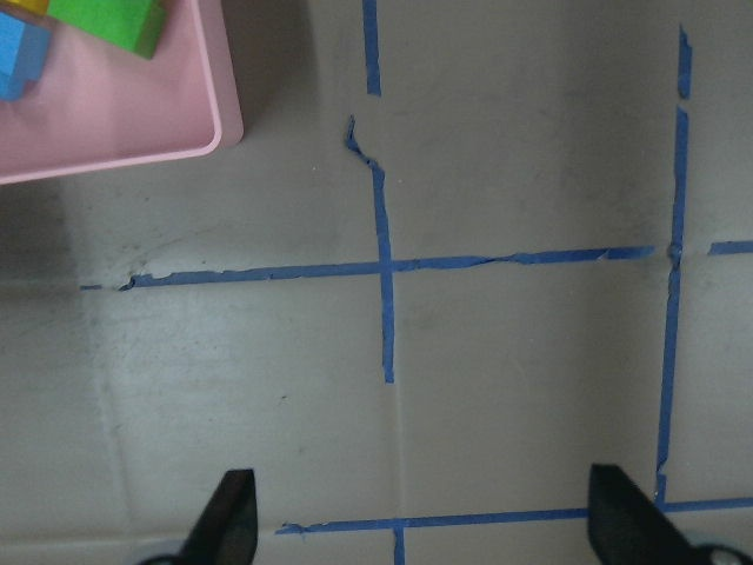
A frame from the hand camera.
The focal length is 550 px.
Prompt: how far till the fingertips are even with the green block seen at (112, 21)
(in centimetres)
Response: 23.7 centimeters

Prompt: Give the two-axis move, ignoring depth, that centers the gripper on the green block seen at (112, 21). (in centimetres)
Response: left: 19.5 centimeters; up: 21.1 centimeters

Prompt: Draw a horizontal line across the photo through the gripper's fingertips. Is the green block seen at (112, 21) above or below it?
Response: above

